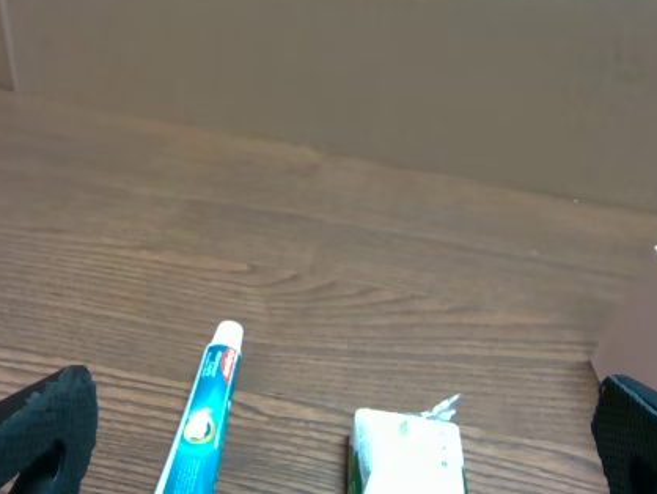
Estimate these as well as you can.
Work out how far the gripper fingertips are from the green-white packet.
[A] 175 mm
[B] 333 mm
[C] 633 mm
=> [A]
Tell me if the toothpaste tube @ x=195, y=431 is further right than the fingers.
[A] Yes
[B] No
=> [B]
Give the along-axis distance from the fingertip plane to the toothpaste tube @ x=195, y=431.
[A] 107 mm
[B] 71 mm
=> [A]
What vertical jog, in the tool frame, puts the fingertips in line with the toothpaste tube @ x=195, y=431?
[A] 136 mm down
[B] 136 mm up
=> [A]
